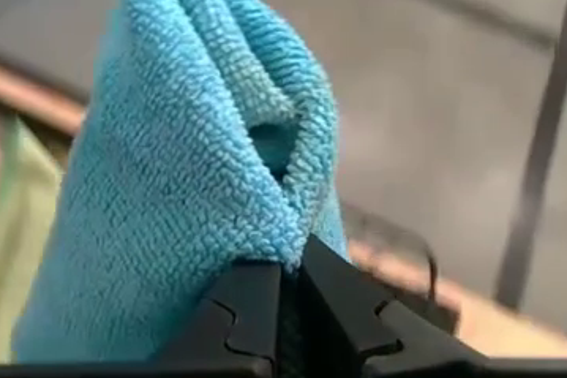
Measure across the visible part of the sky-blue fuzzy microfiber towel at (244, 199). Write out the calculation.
Physical size ≈ 6.1 cm
Edge pixels: (73, 147), (340, 228)
Size in pixels = √((340 − 73)² + (228 − 147)²) = 279 px
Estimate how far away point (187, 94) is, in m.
0.10
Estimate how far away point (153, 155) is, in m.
0.10
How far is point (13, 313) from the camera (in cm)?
38.0
